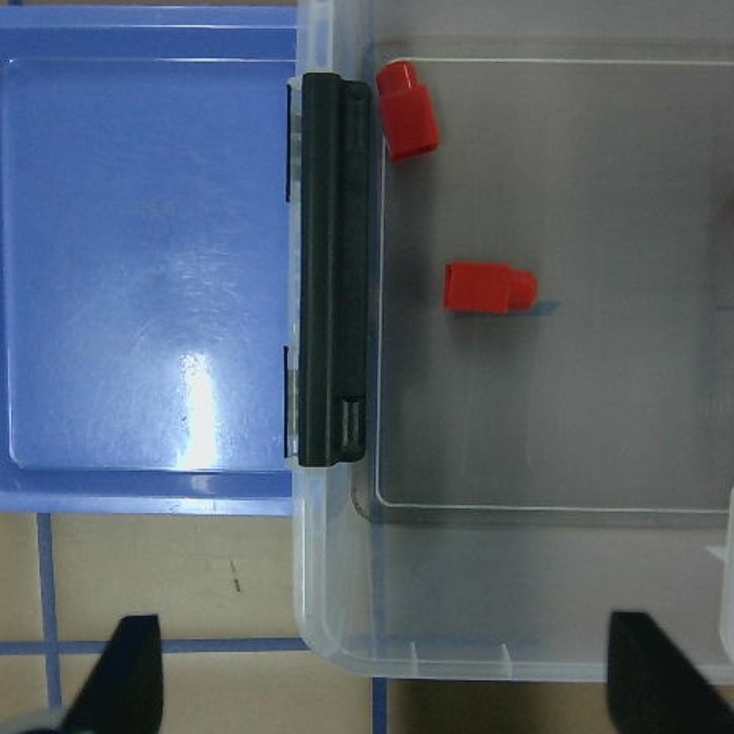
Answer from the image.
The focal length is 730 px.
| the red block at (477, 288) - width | 3 centimeters. |
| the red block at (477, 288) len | 6 centimeters. |
